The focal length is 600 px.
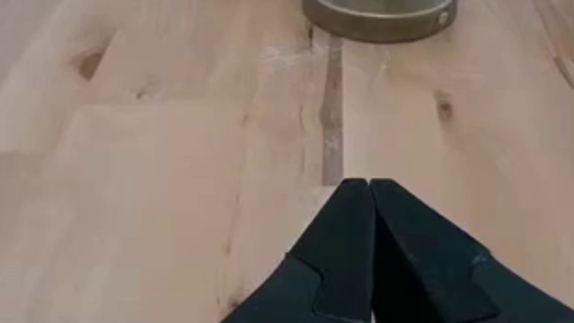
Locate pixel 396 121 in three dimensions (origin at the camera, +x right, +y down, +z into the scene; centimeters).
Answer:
(5.4, -2.0, 29.2)

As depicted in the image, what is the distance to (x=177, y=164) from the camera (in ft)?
0.909

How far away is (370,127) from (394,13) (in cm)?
8.0

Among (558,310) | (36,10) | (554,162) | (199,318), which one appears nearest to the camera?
(558,310)

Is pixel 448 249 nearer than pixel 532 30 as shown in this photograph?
Yes

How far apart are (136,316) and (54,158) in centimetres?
9.7

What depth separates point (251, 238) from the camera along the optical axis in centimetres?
24.6

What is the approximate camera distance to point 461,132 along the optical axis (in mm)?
284

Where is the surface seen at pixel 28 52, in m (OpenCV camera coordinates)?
(-0.145, -0.062, 0.343)

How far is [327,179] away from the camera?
0.267 metres

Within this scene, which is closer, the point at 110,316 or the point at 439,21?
the point at 110,316

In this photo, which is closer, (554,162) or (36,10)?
(554,162)

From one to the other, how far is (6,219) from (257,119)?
0.117m

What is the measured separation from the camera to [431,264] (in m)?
0.072

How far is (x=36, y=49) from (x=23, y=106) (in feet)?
0.172

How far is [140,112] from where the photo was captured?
30.4cm

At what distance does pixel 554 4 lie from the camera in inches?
14.30

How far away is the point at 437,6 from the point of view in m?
0.335

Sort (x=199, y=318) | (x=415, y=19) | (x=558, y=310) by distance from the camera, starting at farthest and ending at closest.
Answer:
(x=415, y=19) → (x=199, y=318) → (x=558, y=310)

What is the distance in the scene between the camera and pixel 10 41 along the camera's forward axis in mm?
353

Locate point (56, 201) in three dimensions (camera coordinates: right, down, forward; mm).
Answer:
(-97, 16, 264)

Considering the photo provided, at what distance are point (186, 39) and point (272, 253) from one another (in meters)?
0.159

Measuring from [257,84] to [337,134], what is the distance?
0.185 ft
